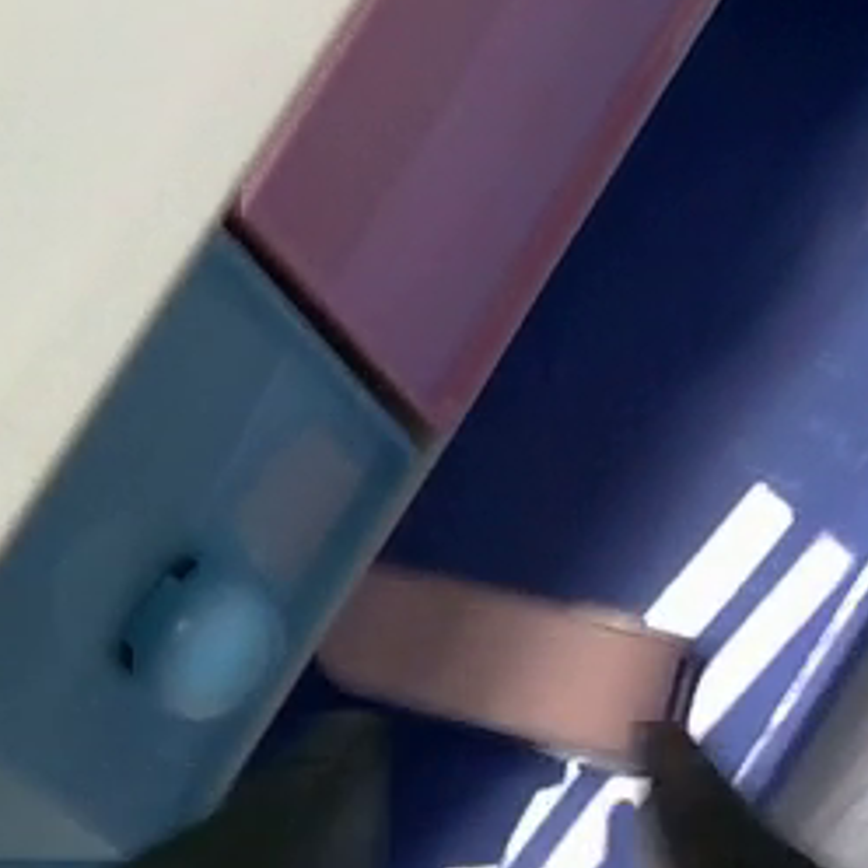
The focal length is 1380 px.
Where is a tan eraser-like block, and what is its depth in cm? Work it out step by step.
Location: (498, 659)
Opposite edges: (486, 729), (525, 595)
Size in the image = √((525 - 486)² + (729 - 595)²) = 140 px
Physical size ≈ 2.4 cm
Depth = focal length × physical size / size in the image = 1380 × 2.4 / 140 = 23.7 cm
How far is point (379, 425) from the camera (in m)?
0.179
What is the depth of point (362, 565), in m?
0.194
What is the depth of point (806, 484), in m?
0.273
